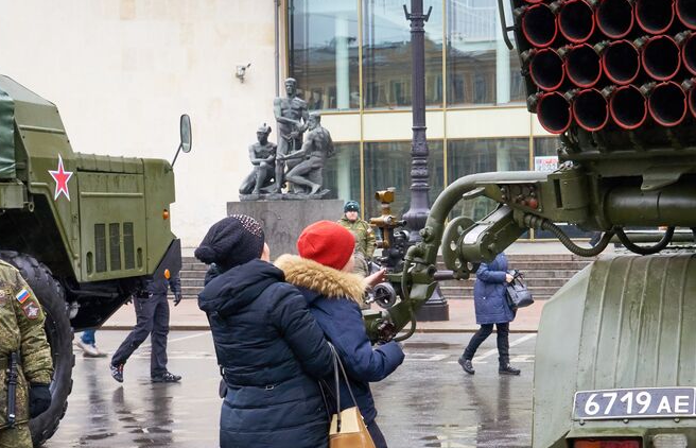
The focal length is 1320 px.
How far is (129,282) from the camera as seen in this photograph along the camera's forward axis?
1227 centimetres

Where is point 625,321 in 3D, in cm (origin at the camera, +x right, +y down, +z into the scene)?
(101, 35, 476)

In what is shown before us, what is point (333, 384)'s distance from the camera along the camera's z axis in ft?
16.7

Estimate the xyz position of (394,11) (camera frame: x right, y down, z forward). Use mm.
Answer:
(1200, -5428, 34215)

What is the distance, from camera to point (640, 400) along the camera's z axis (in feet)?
14.5

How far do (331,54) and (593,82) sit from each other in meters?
30.9

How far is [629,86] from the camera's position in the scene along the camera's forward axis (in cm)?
448

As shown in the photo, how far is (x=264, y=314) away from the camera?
16.4ft

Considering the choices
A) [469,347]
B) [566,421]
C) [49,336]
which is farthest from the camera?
[469,347]

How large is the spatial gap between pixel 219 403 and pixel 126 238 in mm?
1793

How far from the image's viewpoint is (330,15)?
35049 millimetres

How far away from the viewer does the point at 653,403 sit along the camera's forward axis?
14.5ft

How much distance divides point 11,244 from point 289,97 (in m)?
15.5

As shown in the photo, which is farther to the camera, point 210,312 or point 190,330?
point 190,330

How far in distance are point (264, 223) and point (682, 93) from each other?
20.6 m

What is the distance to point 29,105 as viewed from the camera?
10.6 m

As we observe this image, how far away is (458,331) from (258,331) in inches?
558

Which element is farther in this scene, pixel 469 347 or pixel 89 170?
pixel 469 347

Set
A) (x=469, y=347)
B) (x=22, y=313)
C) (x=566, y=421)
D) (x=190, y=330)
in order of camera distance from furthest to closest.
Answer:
(x=190, y=330) > (x=469, y=347) > (x=22, y=313) > (x=566, y=421)

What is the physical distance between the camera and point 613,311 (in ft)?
15.7

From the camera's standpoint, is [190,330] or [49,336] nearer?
[49,336]

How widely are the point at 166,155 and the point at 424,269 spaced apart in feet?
97.5

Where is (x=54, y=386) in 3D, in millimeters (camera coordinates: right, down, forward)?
(-2224, 1248, 10348)
